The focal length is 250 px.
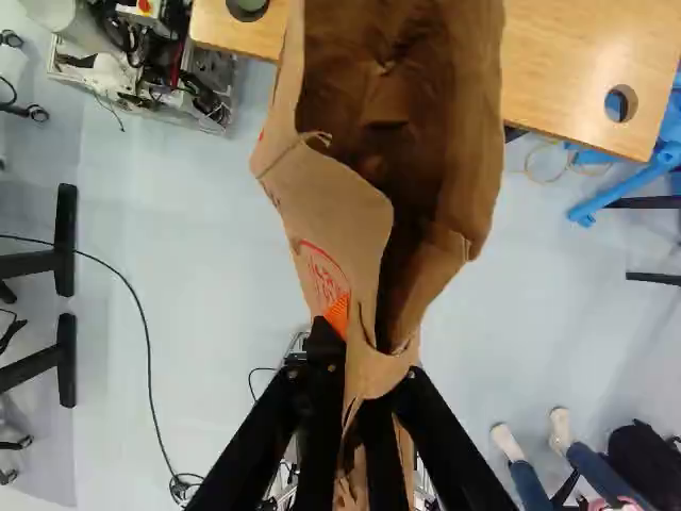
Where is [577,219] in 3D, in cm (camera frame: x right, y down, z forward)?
(113.2, -23.0, 124.0)

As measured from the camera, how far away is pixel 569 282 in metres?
1.336

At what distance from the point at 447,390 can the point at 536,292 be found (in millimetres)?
730

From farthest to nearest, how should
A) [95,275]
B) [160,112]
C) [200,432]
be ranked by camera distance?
[200,432] → [95,275] → [160,112]

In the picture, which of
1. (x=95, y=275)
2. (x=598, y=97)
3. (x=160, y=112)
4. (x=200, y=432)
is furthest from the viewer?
(x=200, y=432)

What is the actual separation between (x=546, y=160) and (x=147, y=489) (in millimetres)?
3048

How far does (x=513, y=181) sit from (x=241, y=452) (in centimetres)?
152.8

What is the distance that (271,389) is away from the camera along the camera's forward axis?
116 millimetres

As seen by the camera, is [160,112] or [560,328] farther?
[560,328]

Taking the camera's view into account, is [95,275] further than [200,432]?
No

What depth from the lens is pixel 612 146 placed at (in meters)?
0.552

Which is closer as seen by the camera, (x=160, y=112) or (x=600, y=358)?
(x=160, y=112)

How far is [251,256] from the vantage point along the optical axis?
4.350 ft

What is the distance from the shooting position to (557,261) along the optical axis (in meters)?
1.318

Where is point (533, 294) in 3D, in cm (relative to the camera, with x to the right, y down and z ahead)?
(98.5, 15.3, 134.9)

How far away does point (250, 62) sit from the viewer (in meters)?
1.153

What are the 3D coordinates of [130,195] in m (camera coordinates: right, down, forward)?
(-1.122, -0.361, 1.275)

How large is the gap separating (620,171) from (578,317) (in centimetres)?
78.1

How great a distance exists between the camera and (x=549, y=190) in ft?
4.134

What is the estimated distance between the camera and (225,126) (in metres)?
1.168

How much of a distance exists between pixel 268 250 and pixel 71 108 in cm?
120.6

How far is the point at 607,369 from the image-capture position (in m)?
1.421

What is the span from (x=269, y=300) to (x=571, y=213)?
1.606 metres
